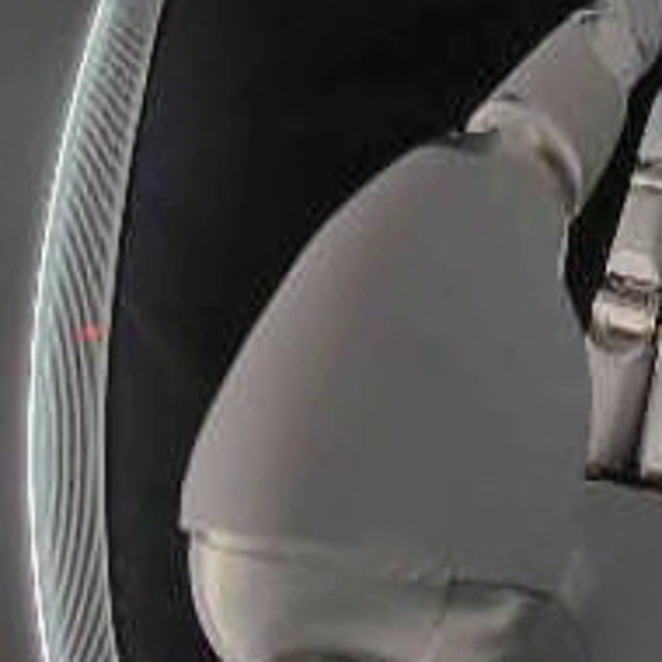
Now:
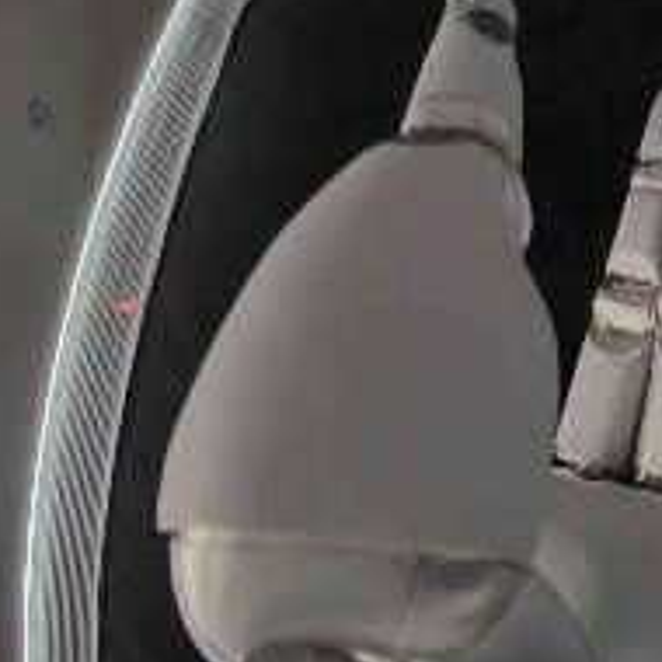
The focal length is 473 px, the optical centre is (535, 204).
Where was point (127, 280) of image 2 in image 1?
[87, 303]
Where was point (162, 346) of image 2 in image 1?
[132, 363]
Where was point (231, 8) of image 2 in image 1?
[153, 2]
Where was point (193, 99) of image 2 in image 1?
[127, 104]
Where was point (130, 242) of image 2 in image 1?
[85, 265]
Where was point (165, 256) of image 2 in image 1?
[122, 270]
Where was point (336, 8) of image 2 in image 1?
out of view
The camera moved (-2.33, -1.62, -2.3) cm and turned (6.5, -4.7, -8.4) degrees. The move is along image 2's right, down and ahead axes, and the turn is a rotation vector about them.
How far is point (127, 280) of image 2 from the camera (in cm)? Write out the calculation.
Same point in image 1: (87, 303)
Lens distortion: too large to triangulate
Estimated depth ≈ 128.0 cm
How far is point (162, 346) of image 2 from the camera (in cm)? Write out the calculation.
Same point in image 1: (132, 363)
Lens distortion: too large to triangulate
Estimated depth ≈ 120.6 cm
